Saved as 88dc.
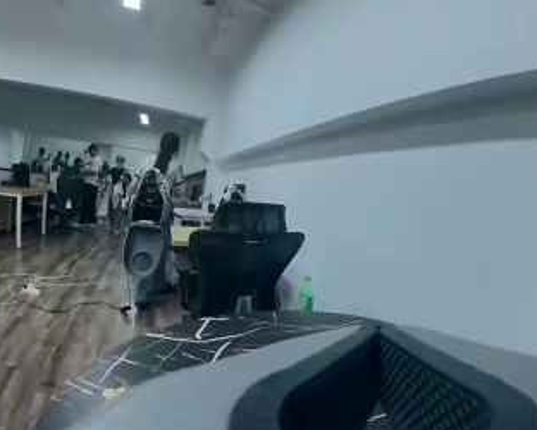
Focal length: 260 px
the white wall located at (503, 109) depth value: 1.9 ft
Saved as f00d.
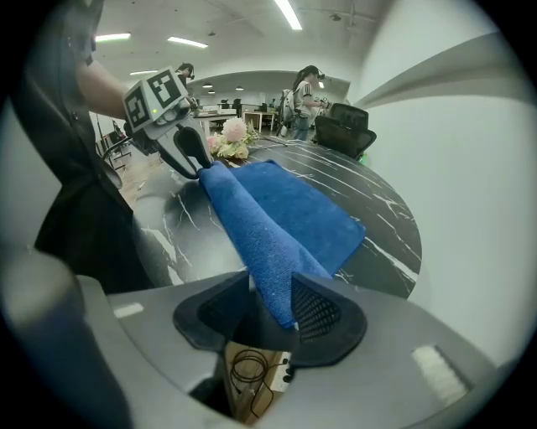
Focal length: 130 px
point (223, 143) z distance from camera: 1.1 ft
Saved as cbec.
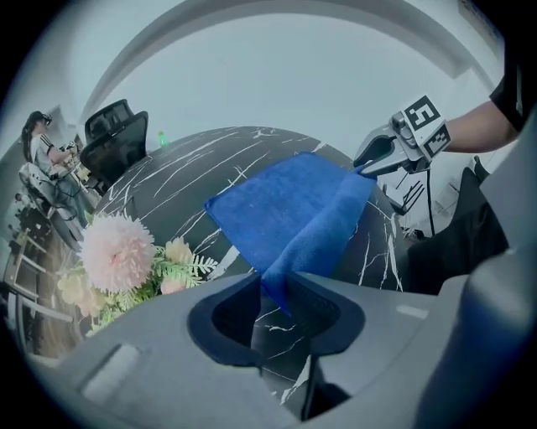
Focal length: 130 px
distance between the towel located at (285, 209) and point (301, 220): 0.1 ft
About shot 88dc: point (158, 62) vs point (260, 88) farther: Point (158, 62)
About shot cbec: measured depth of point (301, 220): 0.6 ft
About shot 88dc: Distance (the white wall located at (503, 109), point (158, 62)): 14.0 ft
